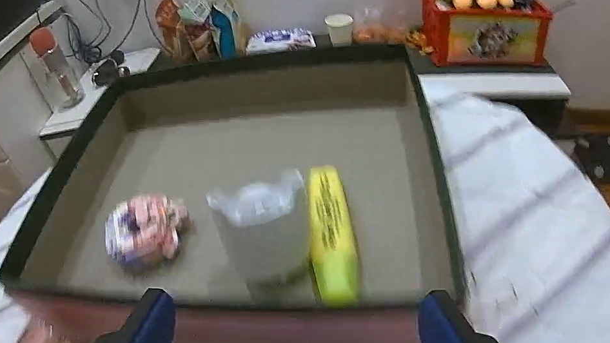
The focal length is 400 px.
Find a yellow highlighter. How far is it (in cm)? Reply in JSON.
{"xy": [335, 262], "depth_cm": 22.6}
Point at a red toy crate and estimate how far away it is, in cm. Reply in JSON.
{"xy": [475, 35], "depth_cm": 87.8}
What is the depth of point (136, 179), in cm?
33.2
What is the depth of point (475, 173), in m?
0.276
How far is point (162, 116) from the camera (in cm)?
38.1
